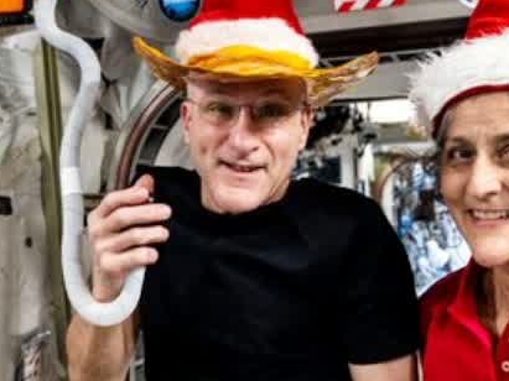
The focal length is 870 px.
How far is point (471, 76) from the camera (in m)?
1.00
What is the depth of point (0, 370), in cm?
144.4
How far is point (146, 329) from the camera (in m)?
1.23
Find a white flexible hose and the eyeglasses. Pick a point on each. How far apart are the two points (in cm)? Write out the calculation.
White flexible hose: at (74, 172), depth ≈ 100.8 cm
Eyeglasses: at (253, 111), depth ≈ 111.1 cm
Offset across the image ≈ 23.0 cm
Depth offset = 111.1 - 100.8 = 10.3 cm
Distance = sqrt(offset across the image^2 + depth offset^2) = sqrt(23.0^2 + 10.3^2) = 25.2 cm
